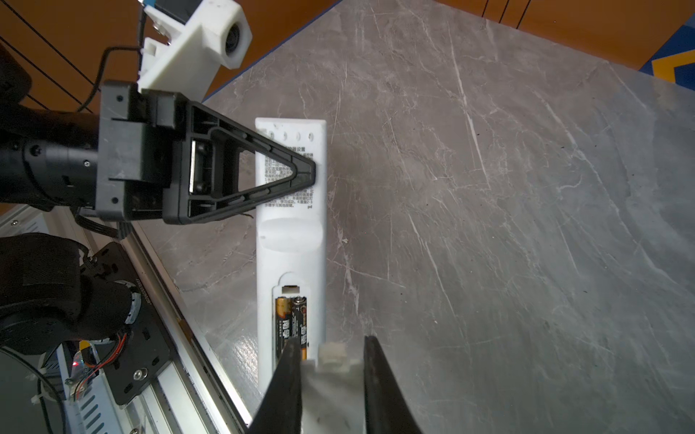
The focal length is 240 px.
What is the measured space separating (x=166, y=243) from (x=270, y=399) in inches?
14.71

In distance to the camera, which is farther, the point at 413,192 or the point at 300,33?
the point at 300,33

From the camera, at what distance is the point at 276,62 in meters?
0.508

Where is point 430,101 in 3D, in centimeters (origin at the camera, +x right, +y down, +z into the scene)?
(15.3, -17.2, 41.0)

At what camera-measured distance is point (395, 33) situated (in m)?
0.500

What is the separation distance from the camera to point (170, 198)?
0.447 feet

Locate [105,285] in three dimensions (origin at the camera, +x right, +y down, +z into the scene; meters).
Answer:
(-0.272, 0.083, 0.284)

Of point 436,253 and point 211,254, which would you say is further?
point 211,254

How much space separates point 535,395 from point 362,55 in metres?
0.536

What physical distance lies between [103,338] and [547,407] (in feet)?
1.562

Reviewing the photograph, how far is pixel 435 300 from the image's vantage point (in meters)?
0.279

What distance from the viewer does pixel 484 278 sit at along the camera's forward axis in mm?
282

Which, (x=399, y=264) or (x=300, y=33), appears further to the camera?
(x=300, y=33)

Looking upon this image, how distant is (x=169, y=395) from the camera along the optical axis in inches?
10.77

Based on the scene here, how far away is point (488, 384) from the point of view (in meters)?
0.241

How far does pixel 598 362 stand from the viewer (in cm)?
23.8

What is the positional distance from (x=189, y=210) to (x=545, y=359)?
340 millimetres
